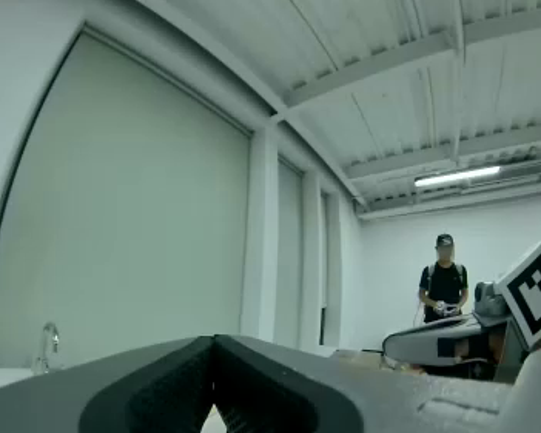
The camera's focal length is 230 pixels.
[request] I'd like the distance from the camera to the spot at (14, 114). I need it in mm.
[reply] 498
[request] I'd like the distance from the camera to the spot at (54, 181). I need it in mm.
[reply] 738
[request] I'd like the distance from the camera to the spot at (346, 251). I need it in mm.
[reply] 3506
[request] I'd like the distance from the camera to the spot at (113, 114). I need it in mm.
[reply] 1019
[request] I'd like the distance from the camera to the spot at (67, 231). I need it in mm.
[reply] 764
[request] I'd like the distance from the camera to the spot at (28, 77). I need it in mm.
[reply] 533
